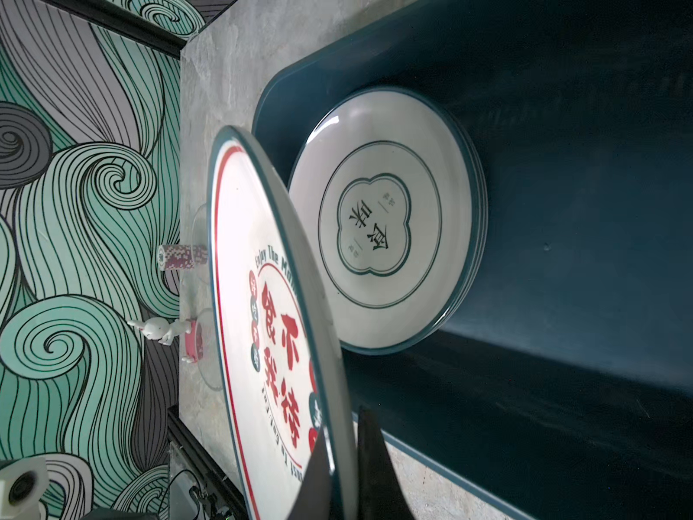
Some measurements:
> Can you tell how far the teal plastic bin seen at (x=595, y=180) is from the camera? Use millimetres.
about 168 mm
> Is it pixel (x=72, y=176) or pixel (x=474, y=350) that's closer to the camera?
pixel (x=474, y=350)
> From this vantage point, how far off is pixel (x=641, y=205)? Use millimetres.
about 156 mm
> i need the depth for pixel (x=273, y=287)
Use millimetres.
about 142 mm
